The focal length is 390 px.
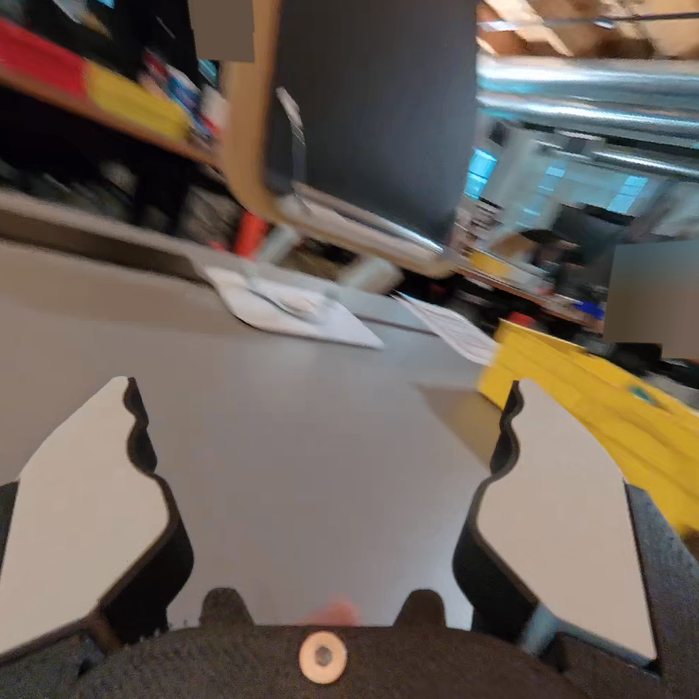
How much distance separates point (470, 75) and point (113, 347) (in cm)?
54.1

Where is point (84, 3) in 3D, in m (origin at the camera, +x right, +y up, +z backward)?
(-1.253, 1.591, -1.956)

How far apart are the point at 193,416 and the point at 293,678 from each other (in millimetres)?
253

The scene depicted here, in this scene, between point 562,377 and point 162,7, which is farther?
point 162,7

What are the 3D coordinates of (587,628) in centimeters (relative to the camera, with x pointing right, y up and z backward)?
(3.4, -4.1, -5.4)

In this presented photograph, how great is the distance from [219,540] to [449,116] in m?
0.542

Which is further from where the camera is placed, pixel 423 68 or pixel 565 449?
pixel 423 68

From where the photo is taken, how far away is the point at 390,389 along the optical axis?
0.463 m

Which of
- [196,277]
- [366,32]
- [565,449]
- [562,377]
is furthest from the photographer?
[196,277]

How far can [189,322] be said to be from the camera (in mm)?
400

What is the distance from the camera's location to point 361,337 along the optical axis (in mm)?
573

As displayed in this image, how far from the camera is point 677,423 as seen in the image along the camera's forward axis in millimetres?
382

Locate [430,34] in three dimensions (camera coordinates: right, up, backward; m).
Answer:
(0.090, 0.357, -0.502)

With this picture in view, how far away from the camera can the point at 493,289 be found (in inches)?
119.62

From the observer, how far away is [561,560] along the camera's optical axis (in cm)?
6.4

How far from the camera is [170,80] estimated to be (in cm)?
187.3

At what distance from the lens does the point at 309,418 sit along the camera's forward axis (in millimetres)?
334

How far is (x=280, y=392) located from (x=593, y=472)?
0.294 m

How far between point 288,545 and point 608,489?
17.8 centimetres

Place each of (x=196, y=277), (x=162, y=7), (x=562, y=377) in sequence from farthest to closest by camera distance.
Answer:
1. (x=162, y=7)
2. (x=196, y=277)
3. (x=562, y=377)

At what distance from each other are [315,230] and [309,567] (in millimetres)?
327

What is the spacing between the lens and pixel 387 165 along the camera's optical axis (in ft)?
1.533
